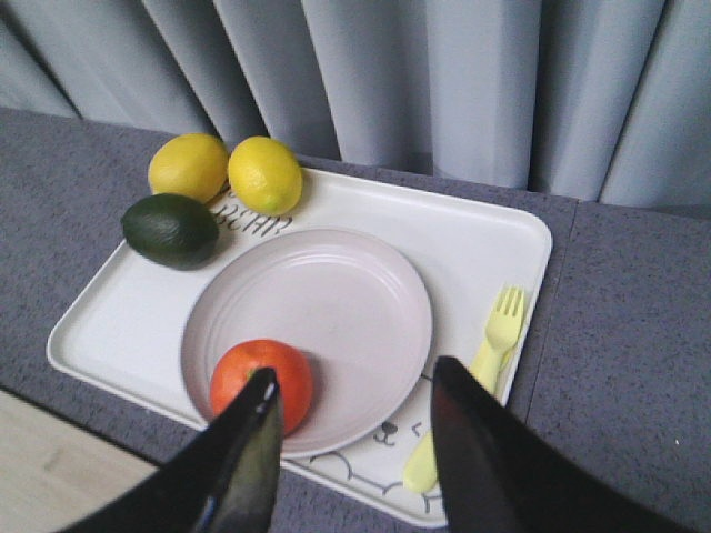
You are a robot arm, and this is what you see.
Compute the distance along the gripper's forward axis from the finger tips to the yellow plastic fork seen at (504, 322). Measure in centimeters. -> about 26.4 centimeters
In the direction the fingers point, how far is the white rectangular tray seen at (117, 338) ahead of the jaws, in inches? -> about 12.5 inches
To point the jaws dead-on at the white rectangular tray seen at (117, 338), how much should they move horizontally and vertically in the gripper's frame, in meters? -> 0.207 meters to the left and 0.163 meters down
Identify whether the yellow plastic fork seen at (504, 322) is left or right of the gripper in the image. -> right
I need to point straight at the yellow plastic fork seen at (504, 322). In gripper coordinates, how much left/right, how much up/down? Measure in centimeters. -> 10.8 centimeters to the right and 11.8 centimeters down
